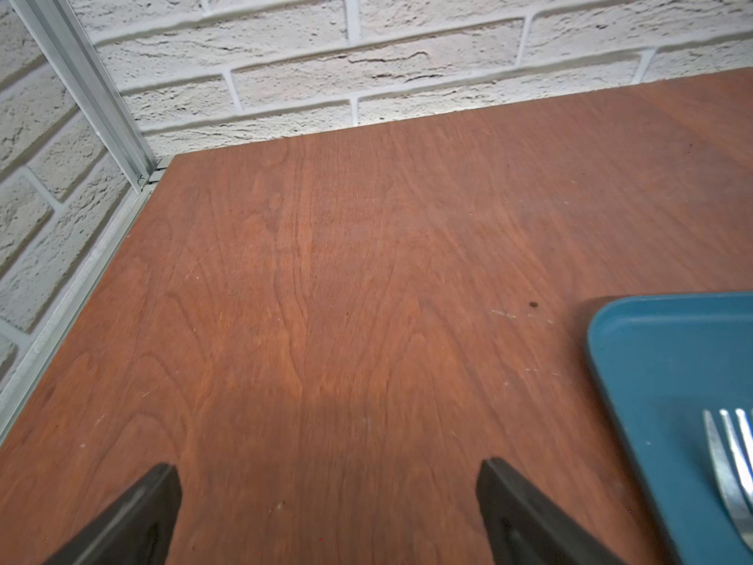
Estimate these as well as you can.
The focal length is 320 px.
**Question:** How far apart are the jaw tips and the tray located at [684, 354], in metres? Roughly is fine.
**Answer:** Roughly 0.19 m.

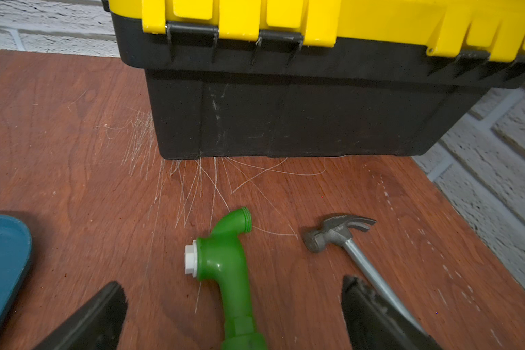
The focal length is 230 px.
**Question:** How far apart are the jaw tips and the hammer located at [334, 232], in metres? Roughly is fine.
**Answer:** Roughly 0.12 m.

